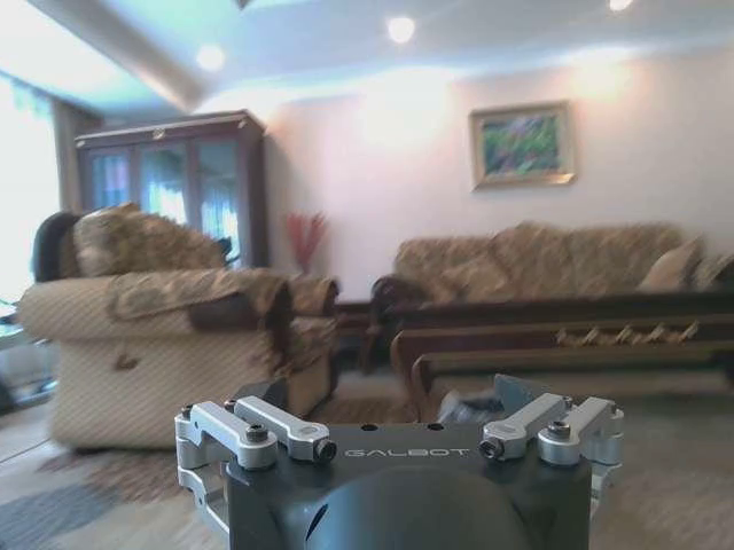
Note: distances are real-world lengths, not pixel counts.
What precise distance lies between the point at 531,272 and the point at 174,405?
2.617 m

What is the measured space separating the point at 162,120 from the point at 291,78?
1158 millimetres

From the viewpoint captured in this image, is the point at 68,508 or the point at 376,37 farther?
the point at 376,37

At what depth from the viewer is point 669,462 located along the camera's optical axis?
1.358 meters

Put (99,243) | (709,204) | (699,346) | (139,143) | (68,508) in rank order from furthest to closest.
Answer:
(139,143) > (709,204) > (99,243) > (699,346) > (68,508)

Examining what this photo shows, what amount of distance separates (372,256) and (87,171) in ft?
8.391

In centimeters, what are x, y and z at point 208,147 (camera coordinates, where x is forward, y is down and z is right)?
(365.3, -109.0, -129.9)

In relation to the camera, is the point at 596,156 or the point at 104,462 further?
the point at 596,156

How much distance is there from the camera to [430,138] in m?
3.776

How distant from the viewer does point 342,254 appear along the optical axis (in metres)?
3.868

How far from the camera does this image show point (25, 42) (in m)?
2.911

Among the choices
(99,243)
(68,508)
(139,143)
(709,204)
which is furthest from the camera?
(139,143)

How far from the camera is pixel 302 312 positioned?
2.293m

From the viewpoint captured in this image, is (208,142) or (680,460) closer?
(680,460)

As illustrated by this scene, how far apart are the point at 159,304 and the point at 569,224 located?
3.156m

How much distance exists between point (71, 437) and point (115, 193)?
9.028 ft

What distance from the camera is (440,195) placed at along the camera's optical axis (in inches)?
147.74

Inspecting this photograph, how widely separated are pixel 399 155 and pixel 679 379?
2552 millimetres

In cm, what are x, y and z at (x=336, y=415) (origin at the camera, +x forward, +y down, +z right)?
(209.1, 62.1, -14.7)

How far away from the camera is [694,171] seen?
3.451 m

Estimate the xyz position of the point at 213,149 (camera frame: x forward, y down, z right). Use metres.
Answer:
(3.647, -1.070, -1.250)

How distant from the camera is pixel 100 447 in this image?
175.8 cm

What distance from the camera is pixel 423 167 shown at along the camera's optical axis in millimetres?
3780
